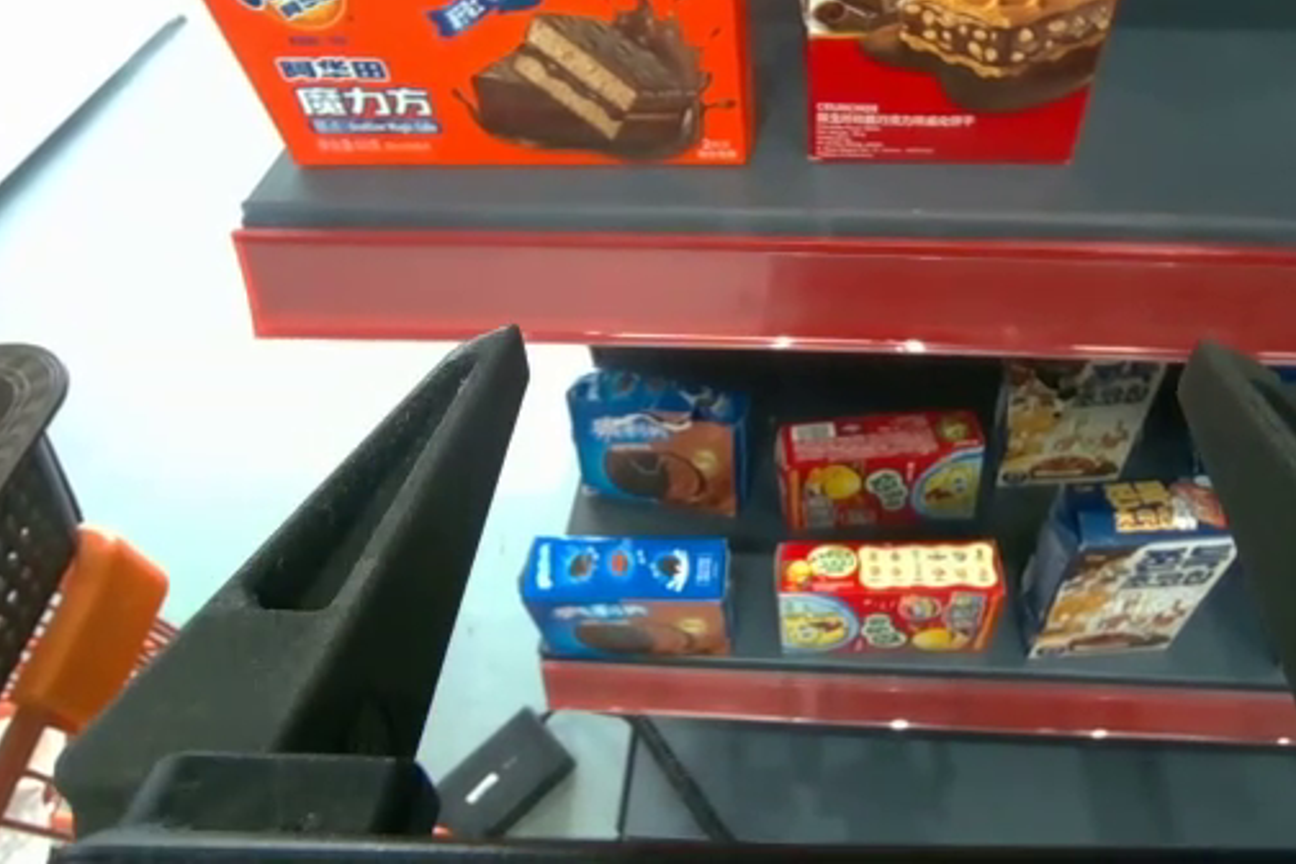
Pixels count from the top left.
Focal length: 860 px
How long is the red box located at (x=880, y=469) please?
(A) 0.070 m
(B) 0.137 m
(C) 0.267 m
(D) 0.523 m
B

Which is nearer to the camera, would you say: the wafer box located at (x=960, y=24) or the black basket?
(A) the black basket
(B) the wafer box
B

